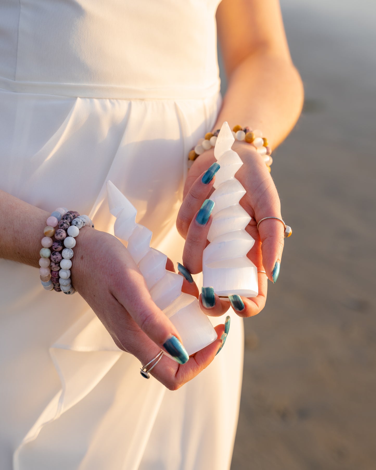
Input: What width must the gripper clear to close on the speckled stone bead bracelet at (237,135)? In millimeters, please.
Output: Roughly 69mm.
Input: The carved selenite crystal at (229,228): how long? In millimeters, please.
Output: Roughly 129mm.
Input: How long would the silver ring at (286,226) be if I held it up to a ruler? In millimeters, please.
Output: Roughly 26mm.
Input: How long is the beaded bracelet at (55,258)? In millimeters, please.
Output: Roughly 60mm.
